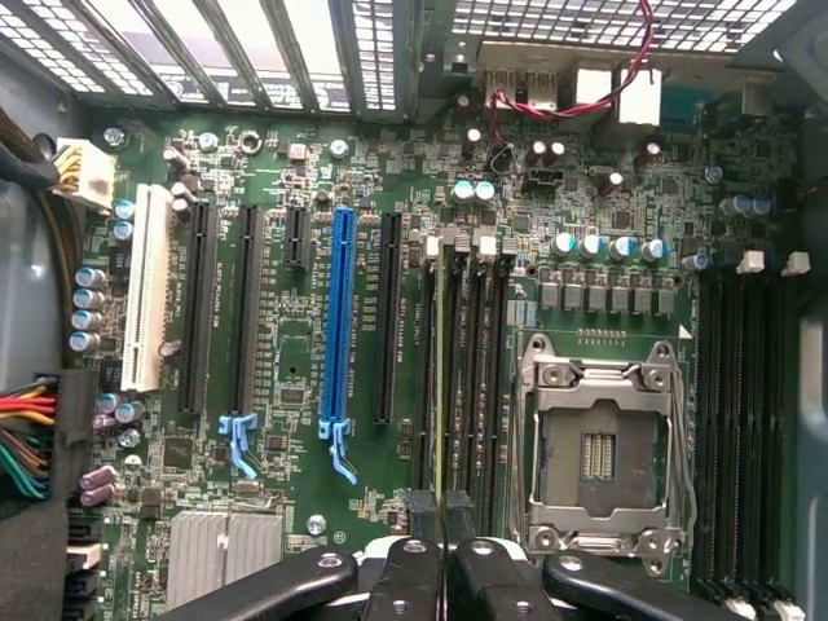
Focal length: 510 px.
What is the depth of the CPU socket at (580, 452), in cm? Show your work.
True size ≈ 7.8 cm
Edges: (512, 448), (686, 460)
Apparent size = √((686 − 512)² + (460 − 448)²) = 174 px
Depth = focal length × true size / apparent size = 510 × 7.8 / 174 = 22.9 cm
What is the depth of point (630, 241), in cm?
22.4
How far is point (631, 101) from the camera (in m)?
0.20
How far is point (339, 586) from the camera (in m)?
0.08
